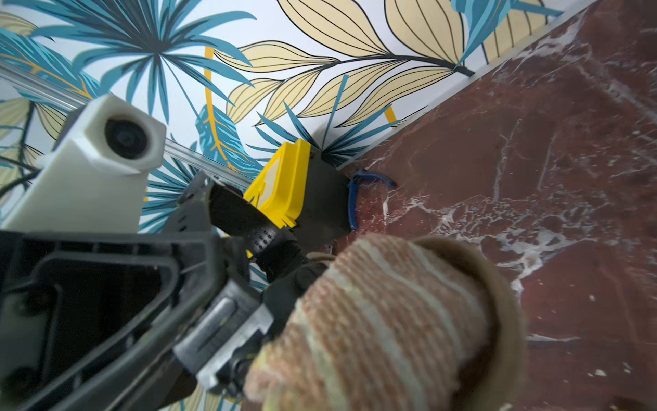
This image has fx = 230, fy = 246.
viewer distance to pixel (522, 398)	8 inches
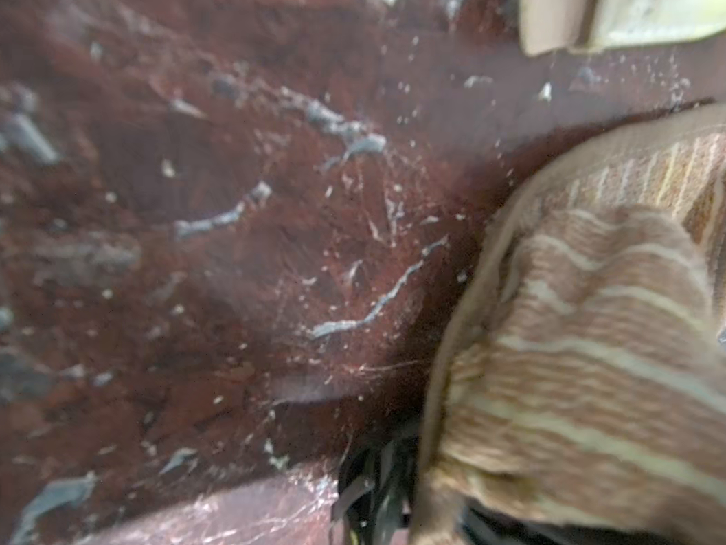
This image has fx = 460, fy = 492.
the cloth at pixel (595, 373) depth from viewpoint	3 inches
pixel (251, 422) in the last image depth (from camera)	4 inches
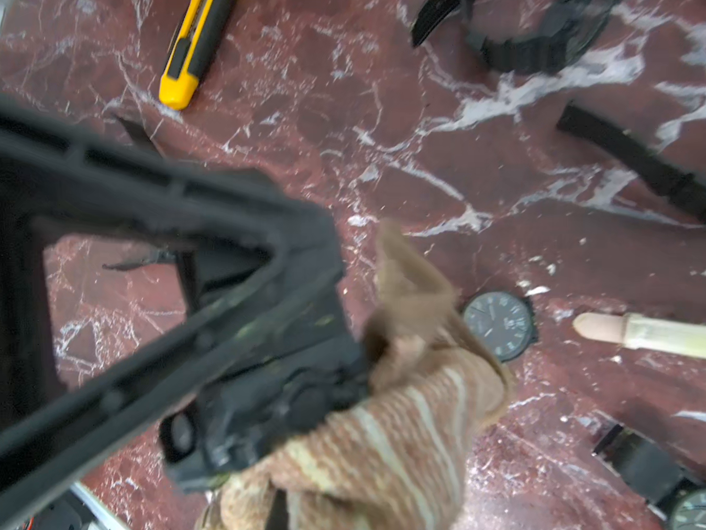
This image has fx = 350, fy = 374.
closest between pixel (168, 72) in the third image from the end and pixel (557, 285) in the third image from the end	pixel (557, 285) in the third image from the end
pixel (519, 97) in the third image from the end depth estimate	12 inches
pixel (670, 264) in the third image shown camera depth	8 inches
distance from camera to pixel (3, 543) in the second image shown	3 inches
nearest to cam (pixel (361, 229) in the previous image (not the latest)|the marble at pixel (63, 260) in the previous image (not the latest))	the marble at pixel (63, 260) in the previous image (not the latest)
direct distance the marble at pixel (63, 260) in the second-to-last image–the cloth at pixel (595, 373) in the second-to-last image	3 inches
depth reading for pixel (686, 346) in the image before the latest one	3 inches
